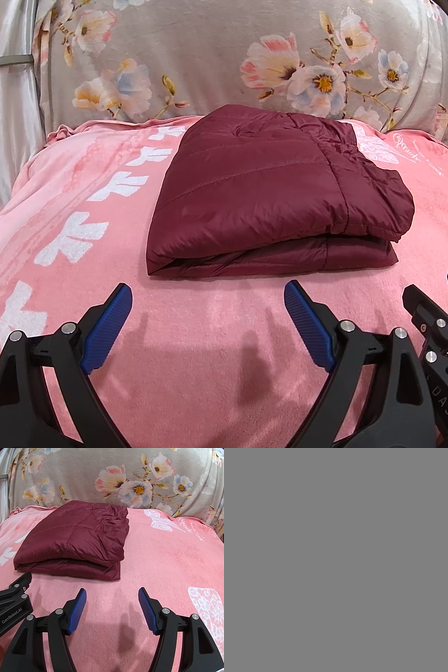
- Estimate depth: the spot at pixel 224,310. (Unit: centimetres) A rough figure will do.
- 15cm
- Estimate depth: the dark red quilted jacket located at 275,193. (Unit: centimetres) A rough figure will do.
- 15cm
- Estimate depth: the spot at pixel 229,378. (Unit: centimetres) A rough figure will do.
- 11cm
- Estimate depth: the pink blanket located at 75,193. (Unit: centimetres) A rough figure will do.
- 34cm
